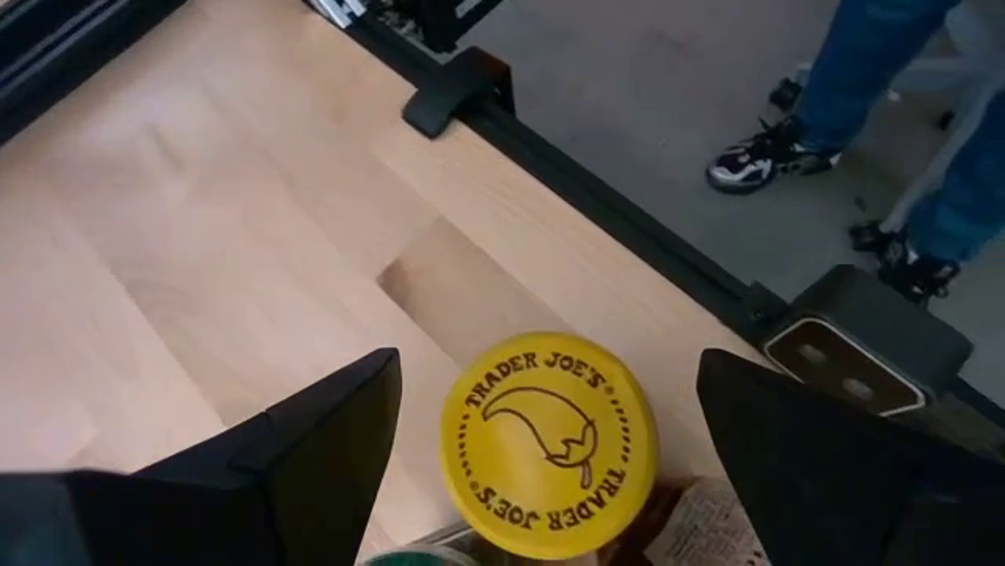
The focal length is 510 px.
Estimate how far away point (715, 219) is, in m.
1.08
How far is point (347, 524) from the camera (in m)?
0.08
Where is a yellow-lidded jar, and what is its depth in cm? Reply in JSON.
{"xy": [547, 444], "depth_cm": 10.8}
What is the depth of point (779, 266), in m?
1.04
